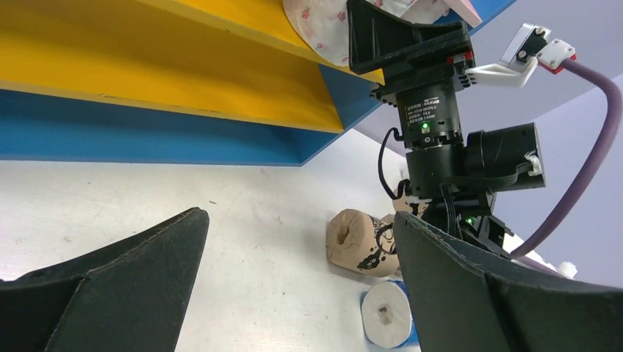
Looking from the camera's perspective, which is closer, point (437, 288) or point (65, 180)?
point (437, 288)

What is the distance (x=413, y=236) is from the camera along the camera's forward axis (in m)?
0.121

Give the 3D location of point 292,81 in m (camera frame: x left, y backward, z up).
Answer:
(0.029, -0.545, 0.170)

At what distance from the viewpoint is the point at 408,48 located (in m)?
0.272

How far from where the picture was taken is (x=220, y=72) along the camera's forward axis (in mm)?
443

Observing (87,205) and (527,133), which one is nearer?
(527,133)

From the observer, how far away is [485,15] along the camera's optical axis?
405 mm

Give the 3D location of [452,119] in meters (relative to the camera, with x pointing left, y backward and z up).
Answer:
(-0.134, -0.298, 0.057)

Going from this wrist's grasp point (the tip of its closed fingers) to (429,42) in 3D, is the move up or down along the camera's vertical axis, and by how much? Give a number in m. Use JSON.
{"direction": "up", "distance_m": 0.132}

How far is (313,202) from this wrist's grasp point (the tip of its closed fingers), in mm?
505

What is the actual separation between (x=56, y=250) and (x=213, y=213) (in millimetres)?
199

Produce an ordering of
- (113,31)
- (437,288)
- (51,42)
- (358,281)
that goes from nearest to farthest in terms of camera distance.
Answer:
(437,288), (51,42), (113,31), (358,281)

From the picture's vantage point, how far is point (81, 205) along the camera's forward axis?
389 millimetres

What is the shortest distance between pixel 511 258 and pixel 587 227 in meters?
0.615

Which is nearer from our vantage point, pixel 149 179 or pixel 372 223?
pixel 149 179

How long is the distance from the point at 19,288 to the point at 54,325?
1.2 cm

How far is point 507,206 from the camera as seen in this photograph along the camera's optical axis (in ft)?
2.862

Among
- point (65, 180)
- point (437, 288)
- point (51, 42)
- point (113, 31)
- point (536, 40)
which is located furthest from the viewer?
point (65, 180)

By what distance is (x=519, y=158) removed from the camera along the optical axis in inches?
10.58

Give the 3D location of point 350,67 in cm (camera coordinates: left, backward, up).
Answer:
(-3.8, -29.2, 10.4)

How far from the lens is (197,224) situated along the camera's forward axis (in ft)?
0.449

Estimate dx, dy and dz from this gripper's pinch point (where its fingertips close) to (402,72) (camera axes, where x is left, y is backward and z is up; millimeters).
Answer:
(-91, -145, 117)

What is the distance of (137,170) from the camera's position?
45.4cm

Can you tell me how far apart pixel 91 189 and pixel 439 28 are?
1.430 ft

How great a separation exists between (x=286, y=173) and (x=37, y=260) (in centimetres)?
40.4

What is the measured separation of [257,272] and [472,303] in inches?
17.95

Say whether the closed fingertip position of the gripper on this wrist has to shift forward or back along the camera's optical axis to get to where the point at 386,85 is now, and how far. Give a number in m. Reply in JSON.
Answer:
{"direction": "forward", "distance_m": 0.159}
